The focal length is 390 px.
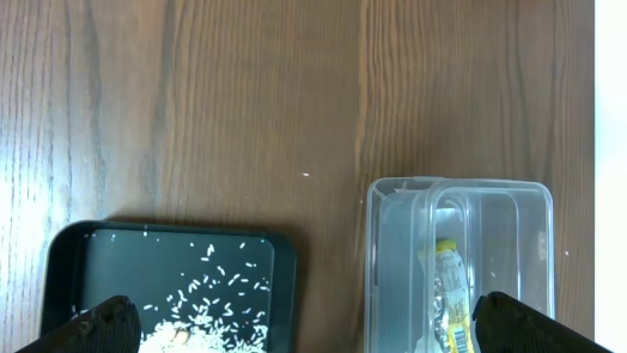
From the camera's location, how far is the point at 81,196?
1.047ft

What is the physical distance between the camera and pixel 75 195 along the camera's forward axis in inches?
12.51

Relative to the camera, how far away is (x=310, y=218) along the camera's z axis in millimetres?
385

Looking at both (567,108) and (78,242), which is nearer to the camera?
(78,242)

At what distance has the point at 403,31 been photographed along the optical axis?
0.43 meters

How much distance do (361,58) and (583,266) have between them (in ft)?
1.30

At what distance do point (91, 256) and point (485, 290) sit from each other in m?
0.39

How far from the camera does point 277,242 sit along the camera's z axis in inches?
14.55

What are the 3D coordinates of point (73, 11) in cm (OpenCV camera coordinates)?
(-20.3, -14.0, 32.2)

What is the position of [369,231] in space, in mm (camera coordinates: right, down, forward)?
(58, 57, 405)

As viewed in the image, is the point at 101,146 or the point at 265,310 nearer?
the point at 101,146

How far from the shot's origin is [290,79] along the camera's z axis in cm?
38.4

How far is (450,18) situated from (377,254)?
28.4 centimetres

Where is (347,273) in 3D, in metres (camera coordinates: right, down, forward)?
(0.034, 0.099, 0.396)

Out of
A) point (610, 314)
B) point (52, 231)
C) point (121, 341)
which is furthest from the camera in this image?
point (610, 314)

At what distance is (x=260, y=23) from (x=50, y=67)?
0.19m

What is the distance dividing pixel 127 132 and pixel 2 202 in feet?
0.36

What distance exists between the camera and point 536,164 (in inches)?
19.14

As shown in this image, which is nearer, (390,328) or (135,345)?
(135,345)

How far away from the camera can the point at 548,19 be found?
19.82 inches

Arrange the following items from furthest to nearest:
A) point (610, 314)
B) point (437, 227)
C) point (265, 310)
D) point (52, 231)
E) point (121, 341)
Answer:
1. point (610, 314)
2. point (437, 227)
3. point (265, 310)
4. point (52, 231)
5. point (121, 341)

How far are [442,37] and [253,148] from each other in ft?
0.84

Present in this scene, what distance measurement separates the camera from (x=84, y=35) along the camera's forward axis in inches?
12.77
